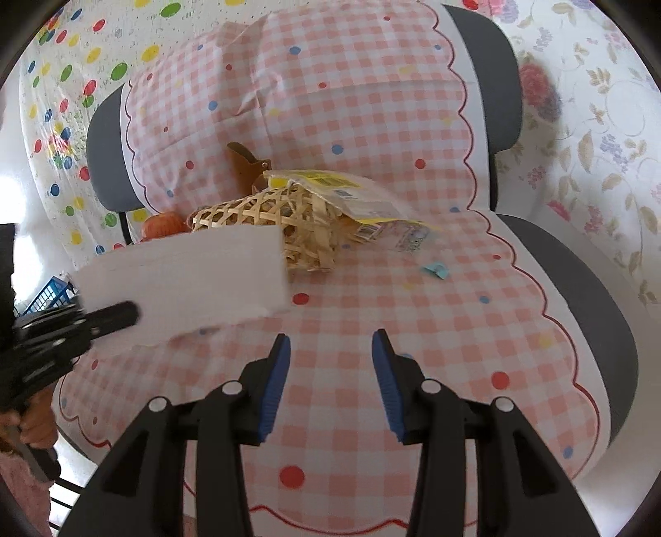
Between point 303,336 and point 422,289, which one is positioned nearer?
point 303,336

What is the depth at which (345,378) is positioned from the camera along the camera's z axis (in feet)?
0.533

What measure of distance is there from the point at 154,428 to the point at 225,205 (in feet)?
0.683

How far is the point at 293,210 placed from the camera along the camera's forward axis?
0.645 feet

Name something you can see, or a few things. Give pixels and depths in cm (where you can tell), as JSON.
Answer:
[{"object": "pink gingham cloth", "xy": [413, 289], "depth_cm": 22.1}, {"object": "polka-dot sheet", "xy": [62, 83]}, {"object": "grey office chair", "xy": [578, 289]}]

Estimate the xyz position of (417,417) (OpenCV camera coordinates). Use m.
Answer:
(0.027, 0.043, 0.067)

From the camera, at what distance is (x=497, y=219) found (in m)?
0.293

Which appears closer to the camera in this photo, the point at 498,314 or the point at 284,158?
the point at 498,314

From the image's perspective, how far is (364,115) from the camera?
0.921ft

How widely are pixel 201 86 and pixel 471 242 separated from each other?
1.360ft

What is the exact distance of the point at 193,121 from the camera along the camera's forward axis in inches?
10.75

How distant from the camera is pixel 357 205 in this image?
0.568ft

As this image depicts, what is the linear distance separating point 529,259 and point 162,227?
0.525 meters

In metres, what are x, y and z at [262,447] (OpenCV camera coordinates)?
(-0.041, 0.104, 0.129)

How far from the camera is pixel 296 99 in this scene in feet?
0.879

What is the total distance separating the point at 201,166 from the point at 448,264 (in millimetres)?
354

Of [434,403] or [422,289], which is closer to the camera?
[434,403]

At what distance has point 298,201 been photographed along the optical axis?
199 millimetres
